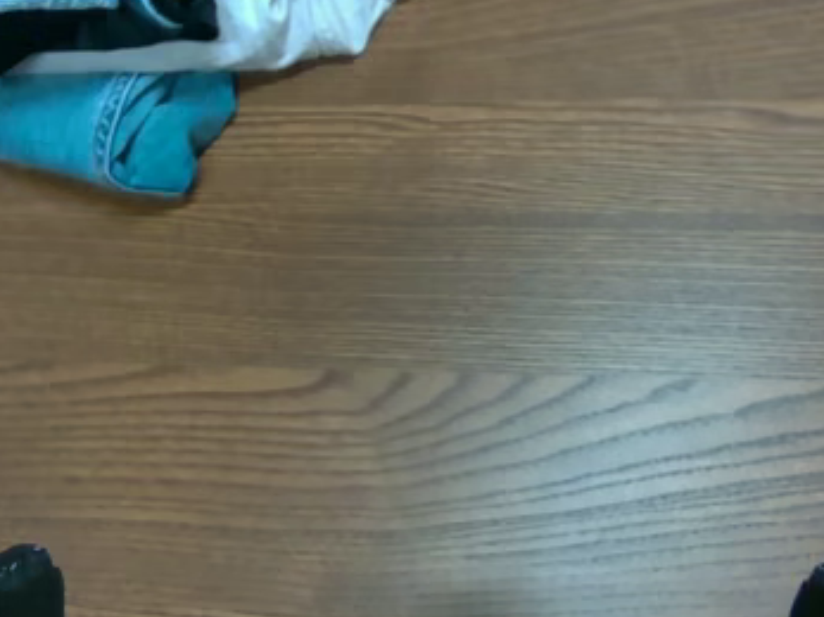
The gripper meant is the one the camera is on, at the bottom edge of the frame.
end effector to the blue cloth near (115, 129) axial ... 34.1 centimeters
hand lateral shift for the blue cloth near (115, 129) ... left 17.0 centimeters
